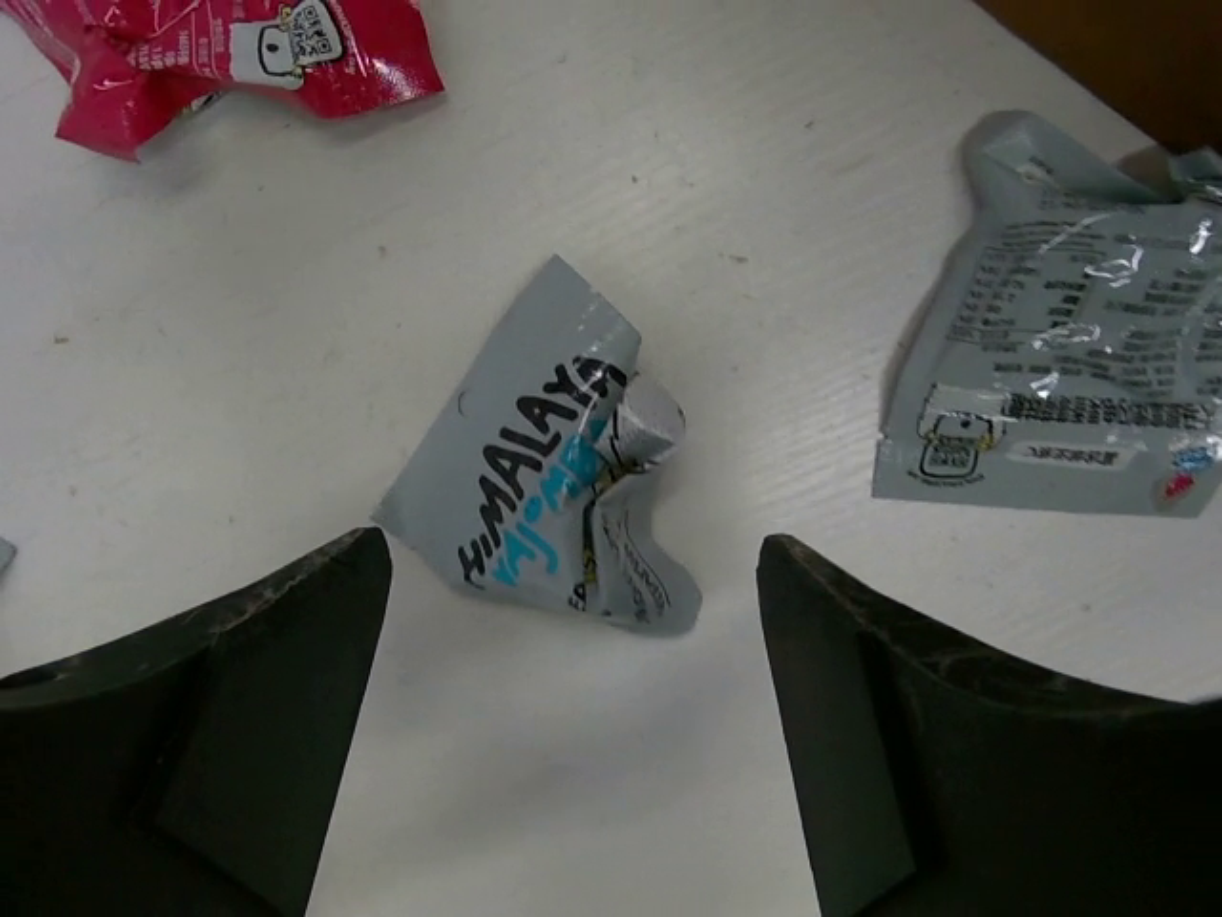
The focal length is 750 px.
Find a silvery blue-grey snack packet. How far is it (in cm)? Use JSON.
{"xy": [1058, 386], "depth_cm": 19.2}
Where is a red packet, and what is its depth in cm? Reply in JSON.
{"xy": [138, 58], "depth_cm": 17.1}
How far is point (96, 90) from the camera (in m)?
0.169
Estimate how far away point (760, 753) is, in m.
0.222
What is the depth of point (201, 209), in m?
0.198
